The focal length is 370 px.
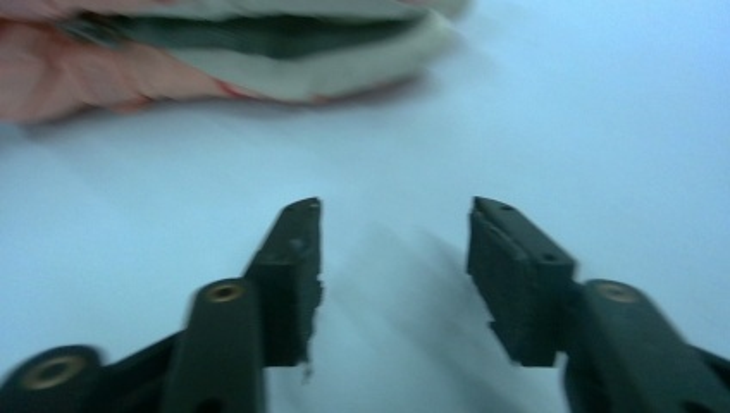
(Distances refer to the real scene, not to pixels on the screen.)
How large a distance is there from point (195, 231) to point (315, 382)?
69 mm

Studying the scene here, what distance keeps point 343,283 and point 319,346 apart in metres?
0.021

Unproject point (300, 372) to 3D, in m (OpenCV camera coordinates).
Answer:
(-0.018, 0.048, 0.108)

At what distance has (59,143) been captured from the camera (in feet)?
0.521

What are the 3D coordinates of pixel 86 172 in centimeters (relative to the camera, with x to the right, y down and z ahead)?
(-11.2, -1.4, 15.1)

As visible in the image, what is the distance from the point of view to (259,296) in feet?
0.238

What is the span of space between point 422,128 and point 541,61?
0.215 ft

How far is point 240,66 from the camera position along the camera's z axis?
148 millimetres

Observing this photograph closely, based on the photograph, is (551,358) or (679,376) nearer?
(679,376)

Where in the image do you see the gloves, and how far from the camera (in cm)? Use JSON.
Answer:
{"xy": [216, 52], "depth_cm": 14.8}

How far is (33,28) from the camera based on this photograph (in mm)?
139

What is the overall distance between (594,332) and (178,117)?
16.8cm

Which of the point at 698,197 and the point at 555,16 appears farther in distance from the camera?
the point at 555,16

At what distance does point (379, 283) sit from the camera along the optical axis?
12.3cm

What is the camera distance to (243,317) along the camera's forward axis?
0.061 metres

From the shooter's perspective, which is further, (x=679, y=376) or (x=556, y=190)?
(x=556, y=190)

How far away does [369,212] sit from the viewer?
0.136m

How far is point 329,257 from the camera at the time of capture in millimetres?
126
